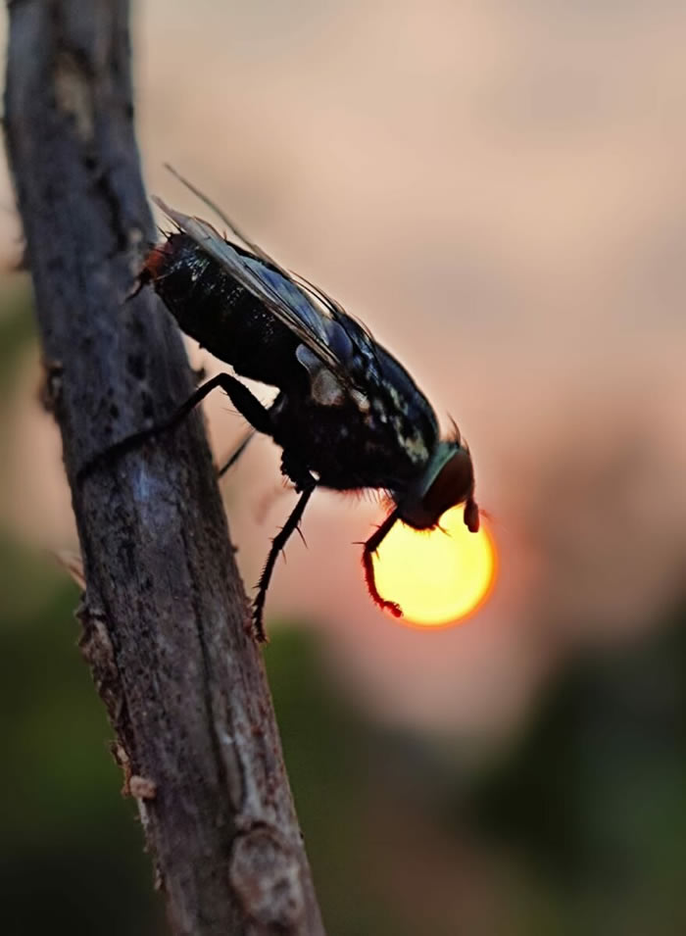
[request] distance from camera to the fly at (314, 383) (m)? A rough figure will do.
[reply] 0.04
